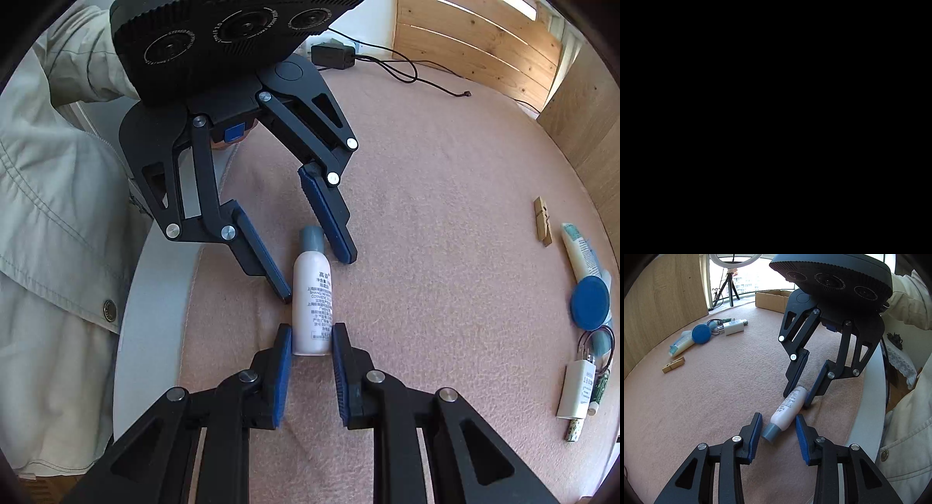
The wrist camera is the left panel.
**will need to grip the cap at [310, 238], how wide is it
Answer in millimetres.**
Around 14 millimetres across.

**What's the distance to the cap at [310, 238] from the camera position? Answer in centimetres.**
It's roughly 13.6 centimetres from the lens.

